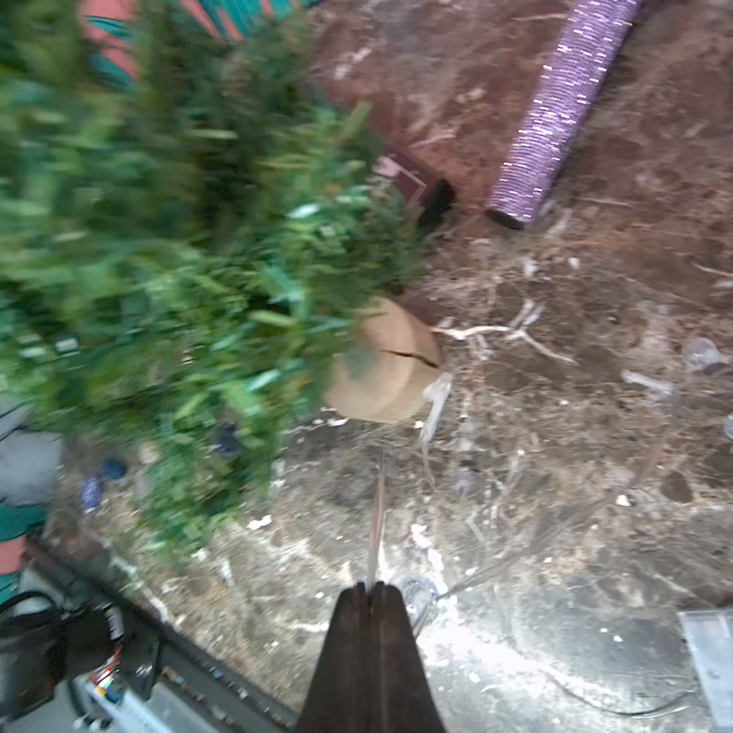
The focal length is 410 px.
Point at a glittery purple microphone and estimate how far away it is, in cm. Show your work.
Location: (598, 24)
Edge pixels: (534, 94), (583, 118)
Size in the image = sqrt((583 - 534)^2 + (118 - 94)^2) = 55 px
Physical size ≈ 3.8 cm
Distance from the camera = focal length * physical size / size in the image = 410 * 3.8 / 55 = 28.3 cm
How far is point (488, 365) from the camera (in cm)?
32.5
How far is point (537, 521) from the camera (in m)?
0.291
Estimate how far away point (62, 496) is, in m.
0.657
